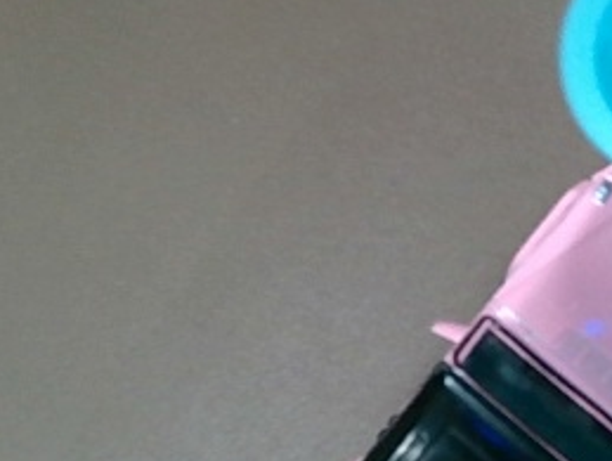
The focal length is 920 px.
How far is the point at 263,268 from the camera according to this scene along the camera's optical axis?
210 mm

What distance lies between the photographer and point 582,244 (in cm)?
15.5

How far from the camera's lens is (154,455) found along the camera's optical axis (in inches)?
8.71

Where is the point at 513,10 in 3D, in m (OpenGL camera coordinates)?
(0.044, 0.046, -0.189)

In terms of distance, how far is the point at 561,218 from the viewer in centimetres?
16.0

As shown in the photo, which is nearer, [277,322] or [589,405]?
[589,405]

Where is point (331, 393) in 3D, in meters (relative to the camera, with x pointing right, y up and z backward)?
(0.006, -0.036, -0.205)

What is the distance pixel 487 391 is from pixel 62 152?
12.2cm

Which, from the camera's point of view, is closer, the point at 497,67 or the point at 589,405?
the point at 589,405

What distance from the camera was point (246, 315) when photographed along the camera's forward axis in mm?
212

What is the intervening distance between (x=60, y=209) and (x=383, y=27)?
89mm

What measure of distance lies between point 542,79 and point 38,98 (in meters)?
0.119

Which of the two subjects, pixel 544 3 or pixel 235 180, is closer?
pixel 544 3

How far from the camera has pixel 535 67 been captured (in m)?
0.187

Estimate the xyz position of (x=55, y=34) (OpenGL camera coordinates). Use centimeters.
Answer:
(-5.7, 4.6, -22.9)

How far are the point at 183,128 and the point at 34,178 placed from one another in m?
0.040

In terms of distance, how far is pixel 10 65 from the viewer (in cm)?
23.4

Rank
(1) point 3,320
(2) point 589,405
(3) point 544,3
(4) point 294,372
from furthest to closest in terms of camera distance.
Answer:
(1) point 3,320, (4) point 294,372, (3) point 544,3, (2) point 589,405

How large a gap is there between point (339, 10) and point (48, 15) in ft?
0.236

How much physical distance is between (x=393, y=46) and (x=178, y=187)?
2.34 inches

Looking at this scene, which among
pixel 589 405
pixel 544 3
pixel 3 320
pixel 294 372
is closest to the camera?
pixel 589 405

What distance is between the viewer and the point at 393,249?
0.653ft

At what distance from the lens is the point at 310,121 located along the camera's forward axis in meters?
0.206
